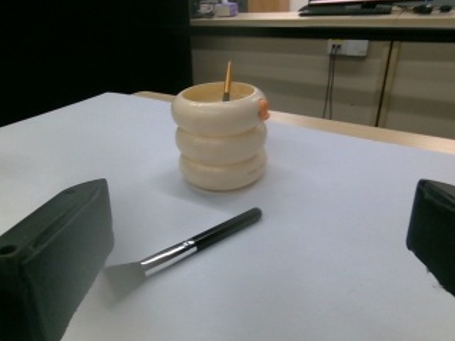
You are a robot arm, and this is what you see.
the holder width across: 95 millimetres
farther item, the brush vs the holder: The holder
